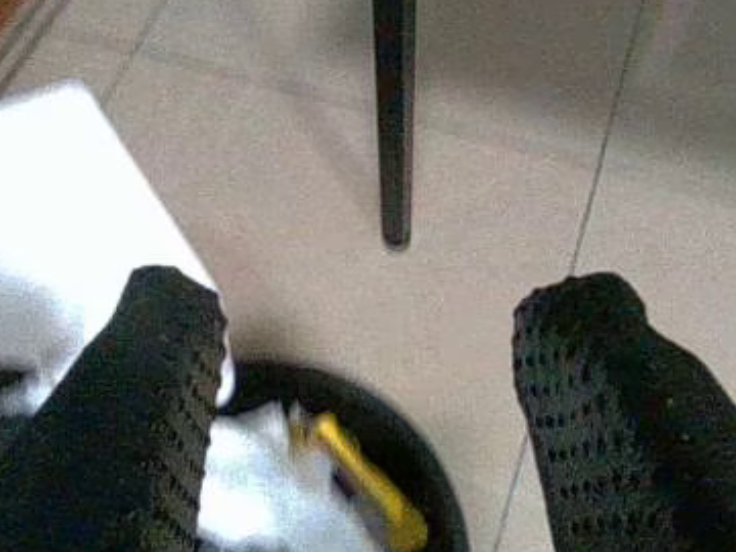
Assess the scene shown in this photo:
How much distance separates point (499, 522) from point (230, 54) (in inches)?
22.70

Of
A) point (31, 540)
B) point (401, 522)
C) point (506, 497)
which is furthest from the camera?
point (506, 497)

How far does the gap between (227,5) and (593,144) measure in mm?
449

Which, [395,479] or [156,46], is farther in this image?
[156,46]

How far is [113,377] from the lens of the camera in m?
0.074

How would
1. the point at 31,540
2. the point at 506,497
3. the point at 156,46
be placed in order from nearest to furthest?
the point at 31,540
the point at 506,497
the point at 156,46

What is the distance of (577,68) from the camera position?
36.00 inches

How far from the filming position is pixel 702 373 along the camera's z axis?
0.081 m

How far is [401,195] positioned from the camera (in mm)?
755

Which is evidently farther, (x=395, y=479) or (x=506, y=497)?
(x=506, y=497)

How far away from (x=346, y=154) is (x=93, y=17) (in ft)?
1.205

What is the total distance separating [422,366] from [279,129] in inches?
11.99

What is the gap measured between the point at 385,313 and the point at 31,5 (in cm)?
59.3

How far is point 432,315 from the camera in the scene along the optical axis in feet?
2.668

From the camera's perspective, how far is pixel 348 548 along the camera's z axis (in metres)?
0.543

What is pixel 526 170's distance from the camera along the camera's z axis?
2.856 ft

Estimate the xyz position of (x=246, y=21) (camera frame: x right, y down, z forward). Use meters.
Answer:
(-0.144, -0.298, 0.951)

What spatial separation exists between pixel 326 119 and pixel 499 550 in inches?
18.46

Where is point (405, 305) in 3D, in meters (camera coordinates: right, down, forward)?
(0.035, 0.029, 0.817)

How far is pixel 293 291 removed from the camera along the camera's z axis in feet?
2.713

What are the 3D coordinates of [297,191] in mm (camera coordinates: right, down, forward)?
(-76, -90, 869)

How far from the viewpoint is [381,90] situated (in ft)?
2.067

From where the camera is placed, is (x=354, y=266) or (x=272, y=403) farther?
(x=354, y=266)
